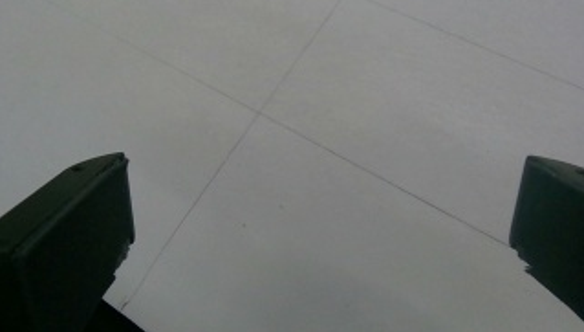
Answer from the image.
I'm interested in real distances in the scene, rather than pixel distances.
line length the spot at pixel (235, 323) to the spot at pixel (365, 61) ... 5.6 inches
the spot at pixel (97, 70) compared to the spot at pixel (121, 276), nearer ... the spot at pixel (121, 276)
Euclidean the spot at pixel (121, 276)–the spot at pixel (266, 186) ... 3.0 inches
